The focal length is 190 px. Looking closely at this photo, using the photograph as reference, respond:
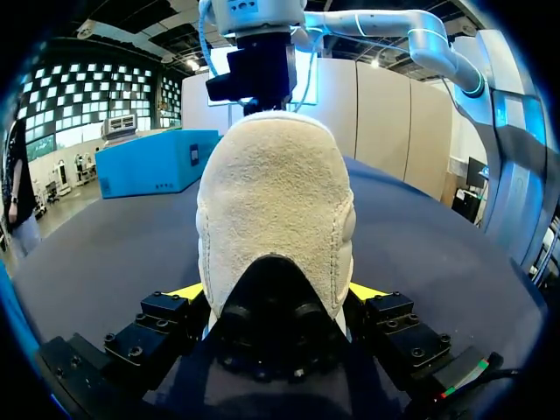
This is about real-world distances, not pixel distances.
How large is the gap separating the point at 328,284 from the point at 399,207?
317 mm

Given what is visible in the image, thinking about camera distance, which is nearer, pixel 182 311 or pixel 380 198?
pixel 182 311

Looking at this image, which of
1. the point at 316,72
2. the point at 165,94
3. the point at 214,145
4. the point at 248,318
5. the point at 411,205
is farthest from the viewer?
the point at 165,94

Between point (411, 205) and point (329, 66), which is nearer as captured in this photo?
point (411, 205)

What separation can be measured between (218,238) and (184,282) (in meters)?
0.105

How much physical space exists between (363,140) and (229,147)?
7.678ft

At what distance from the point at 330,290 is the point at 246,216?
0.154ft

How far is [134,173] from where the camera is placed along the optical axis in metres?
0.344

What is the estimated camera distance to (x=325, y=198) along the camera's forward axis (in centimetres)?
7.0

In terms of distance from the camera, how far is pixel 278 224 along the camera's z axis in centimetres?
6.9

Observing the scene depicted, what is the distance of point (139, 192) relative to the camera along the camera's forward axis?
36.6 centimetres

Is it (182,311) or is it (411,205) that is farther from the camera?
(411,205)

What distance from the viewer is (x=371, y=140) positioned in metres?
1.946

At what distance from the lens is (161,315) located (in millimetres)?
63

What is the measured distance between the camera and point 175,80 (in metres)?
4.456

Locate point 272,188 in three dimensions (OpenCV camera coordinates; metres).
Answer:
(-0.002, -0.009, 0.068)

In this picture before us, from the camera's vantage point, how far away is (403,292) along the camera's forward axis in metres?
0.125

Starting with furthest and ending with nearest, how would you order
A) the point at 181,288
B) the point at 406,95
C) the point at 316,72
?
the point at 406,95
the point at 316,72
the point at 181,288

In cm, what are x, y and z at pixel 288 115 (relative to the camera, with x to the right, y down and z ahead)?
(0.4, -3.9, 6.6)

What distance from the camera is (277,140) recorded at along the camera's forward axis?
0.065m

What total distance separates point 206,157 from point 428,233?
1.957 ft

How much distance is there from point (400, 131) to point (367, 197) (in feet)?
7.442

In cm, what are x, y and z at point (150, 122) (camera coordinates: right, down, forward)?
(-428.2, -309.4, 455.0)
